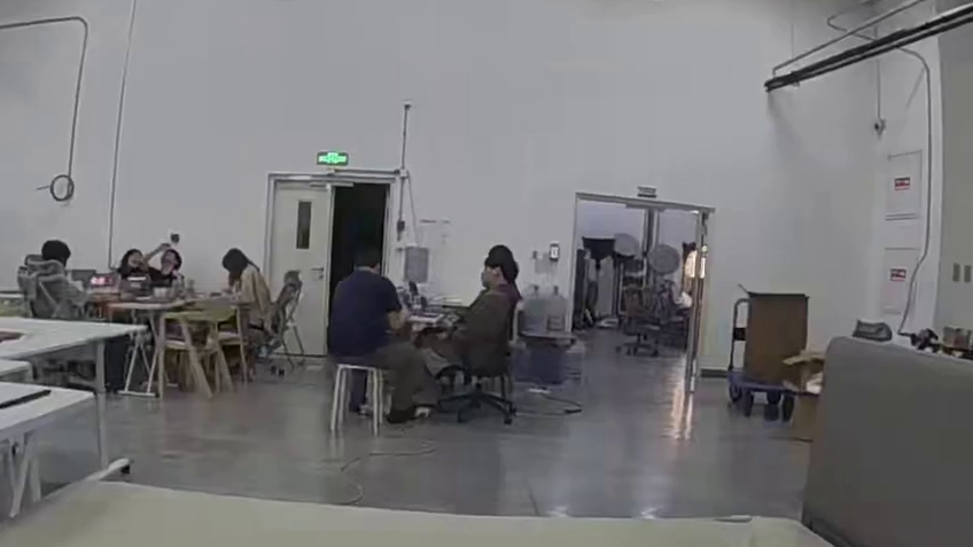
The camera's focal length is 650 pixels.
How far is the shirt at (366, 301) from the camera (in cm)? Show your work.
Real size ≈ 56.5 cm
Edge pixels: (359, 355), (371, 270)
Size in the image = √((371 − 359)² + (355 − 270)²) = 86 px
Depth = focal length × real size / size in the image = 650 × 56.5 / 86 = 427.0 cm
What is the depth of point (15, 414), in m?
1.243
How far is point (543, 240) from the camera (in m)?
7.285
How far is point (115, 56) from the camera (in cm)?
658.9
